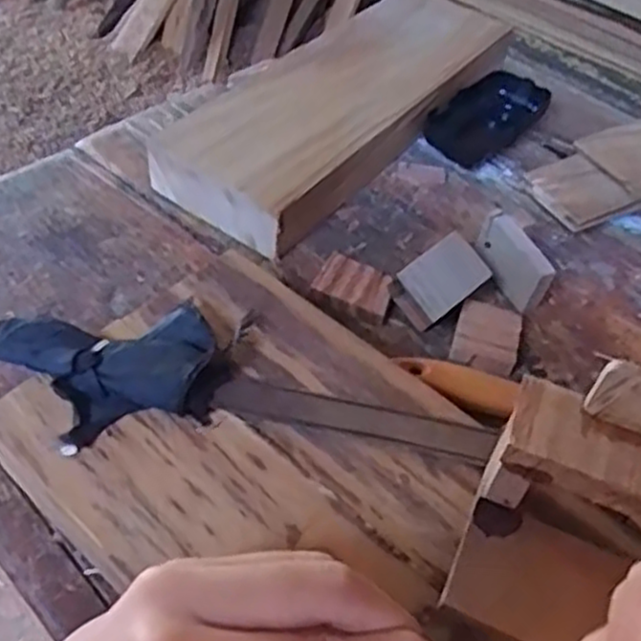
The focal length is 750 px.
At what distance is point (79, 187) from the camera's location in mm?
474

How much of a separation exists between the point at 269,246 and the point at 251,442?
0.16 metres

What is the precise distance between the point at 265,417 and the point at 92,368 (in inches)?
2.97

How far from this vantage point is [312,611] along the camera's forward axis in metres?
0.21

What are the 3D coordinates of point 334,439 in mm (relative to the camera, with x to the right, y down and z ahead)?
(6, 49, 311)

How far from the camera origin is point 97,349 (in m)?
0.32

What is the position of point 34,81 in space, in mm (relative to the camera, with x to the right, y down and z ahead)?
(-810, -677, 2103)

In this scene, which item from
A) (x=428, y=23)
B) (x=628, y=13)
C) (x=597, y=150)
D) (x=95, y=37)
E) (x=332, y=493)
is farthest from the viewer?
(x=95, y=37)

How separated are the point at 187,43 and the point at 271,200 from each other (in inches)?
72.86

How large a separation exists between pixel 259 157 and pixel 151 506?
0.24 m

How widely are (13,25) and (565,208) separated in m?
2.30

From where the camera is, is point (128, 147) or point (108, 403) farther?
point (128, 147)

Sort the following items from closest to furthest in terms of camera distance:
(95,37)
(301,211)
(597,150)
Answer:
(301,211), (597,150), (95,37)

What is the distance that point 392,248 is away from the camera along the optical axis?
468 millimetres

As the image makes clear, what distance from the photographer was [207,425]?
0.31 m

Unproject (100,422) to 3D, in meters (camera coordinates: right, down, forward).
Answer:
(-0.091, 0.042, 0.309)

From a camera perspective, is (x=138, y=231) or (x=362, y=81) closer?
(x=138, y=231)

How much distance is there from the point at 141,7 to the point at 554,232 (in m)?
2.00

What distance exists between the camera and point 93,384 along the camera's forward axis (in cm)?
31.4

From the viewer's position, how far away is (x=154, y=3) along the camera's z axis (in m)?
2.13

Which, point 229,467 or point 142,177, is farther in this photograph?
point 142,177

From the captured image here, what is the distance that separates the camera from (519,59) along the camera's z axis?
0.83 meters

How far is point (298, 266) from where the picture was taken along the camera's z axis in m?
0.45
